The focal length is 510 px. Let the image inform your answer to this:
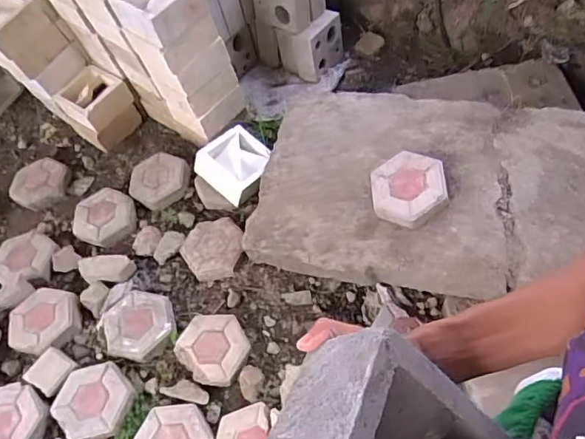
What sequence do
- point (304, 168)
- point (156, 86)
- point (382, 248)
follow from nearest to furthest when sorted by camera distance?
point (382, 248) → point (304, 168) → point (156, 86)

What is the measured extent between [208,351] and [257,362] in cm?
14.4

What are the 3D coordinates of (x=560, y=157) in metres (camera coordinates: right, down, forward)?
(0.725, -0.168, 1.339)

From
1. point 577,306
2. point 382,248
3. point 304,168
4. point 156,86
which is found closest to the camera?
point 577,306

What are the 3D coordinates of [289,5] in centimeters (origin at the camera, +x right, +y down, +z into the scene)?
(-0.7, -72.8, 176.0)

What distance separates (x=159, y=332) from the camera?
149.1cm

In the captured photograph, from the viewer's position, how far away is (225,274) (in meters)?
1.611

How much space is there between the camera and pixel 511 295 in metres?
0.448

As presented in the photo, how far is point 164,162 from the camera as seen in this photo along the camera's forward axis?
1.814 meters

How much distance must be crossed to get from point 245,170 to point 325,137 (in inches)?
11.36

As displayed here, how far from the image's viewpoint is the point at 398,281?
142.3 cm

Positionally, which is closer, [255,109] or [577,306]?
[577,306]

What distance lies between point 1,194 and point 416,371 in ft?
6.295

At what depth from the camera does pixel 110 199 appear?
175.8 cm

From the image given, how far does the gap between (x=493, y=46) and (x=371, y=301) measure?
3.364ft

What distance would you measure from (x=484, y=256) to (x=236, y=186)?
78.8cm

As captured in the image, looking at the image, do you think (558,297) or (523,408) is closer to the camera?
(558,297)

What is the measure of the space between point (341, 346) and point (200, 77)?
1356mm

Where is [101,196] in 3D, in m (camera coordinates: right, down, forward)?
(-0.637, -0.074, 1.767)

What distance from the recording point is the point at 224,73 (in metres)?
1.673

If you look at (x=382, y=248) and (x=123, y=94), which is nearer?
(x=382, y=248)

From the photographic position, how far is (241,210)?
1729 millimetres

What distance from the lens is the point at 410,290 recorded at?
4.930ft
